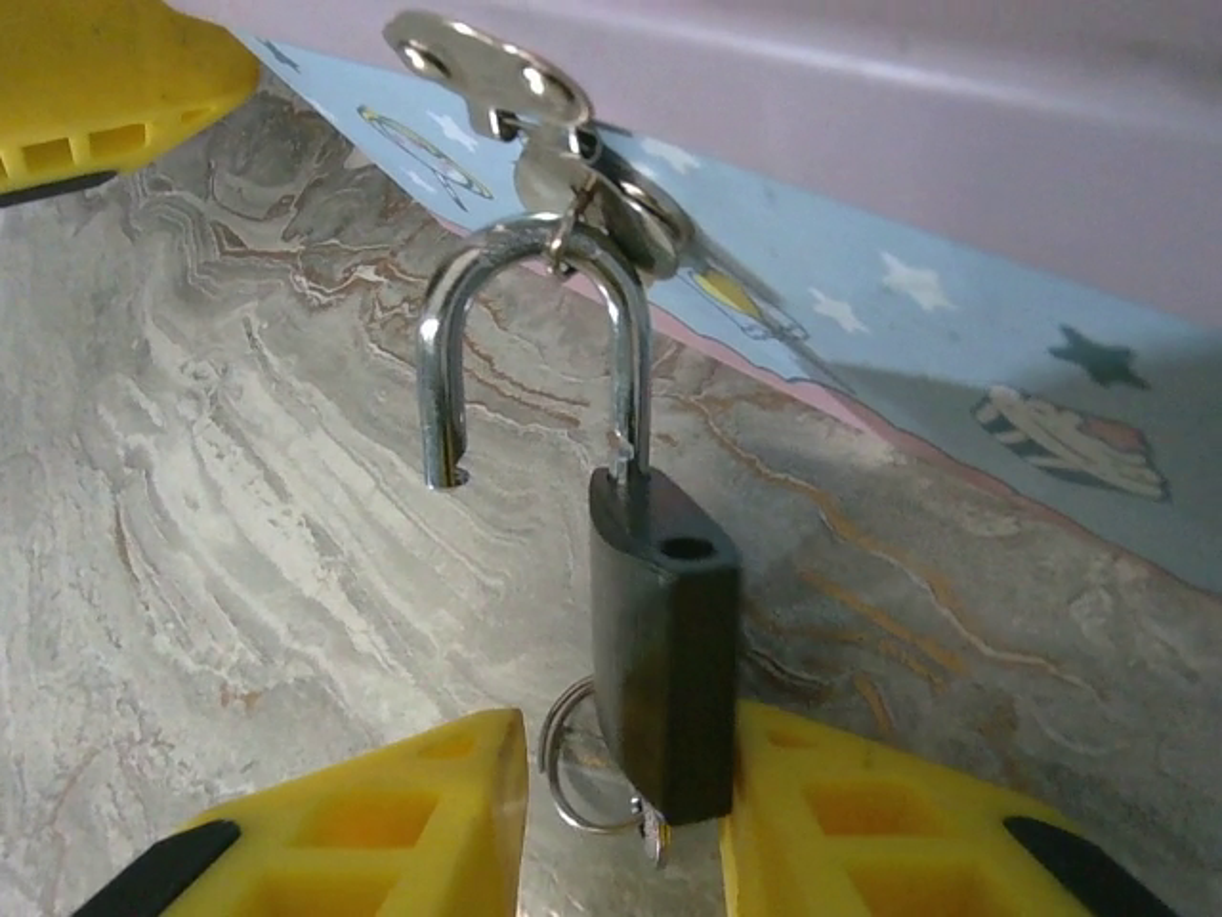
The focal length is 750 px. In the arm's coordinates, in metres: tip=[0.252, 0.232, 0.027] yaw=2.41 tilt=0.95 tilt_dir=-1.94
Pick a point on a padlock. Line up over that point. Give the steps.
Padlock: at (663, 564)
Going straight down, the gripper lands at: (622, 741)
Gap right in the picture: about 0.018 m
Gap up in the picture: about 0.015 m
Picture right, in the arm's axes = (cos(yaw), sin(yaw)) = (cos(2.41), sin(2.41)) = (-0.744, 0.668)
Picture up, in the arm's axes = (-sin(yaw), cos(yaw)) = (-0.668, -0.744)
Move = gap right * picture right + gap up * picture up = 0.018 * (-0.744, 0.668) + 0.015 * (-0.668, -0.744) = (-0.023, 0.001) m
New position = tip + move = (0.252, 0.232) + (-0.023, 0.001) = (0.229, 0.233) m
Distance to move = sqrt((-0.023)^2 + 0.001^2) = 0.023 m
Lined up before moving (within 0.02 m)? 0.023 >= 0.02, so no
